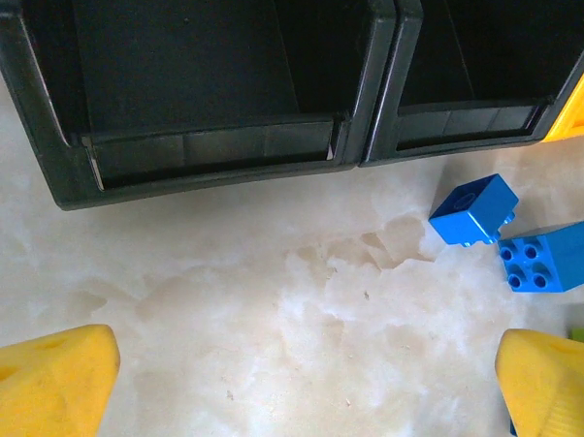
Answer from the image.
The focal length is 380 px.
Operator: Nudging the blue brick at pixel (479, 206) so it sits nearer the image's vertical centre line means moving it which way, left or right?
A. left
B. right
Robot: A
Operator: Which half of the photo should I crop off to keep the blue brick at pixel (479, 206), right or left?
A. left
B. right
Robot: A
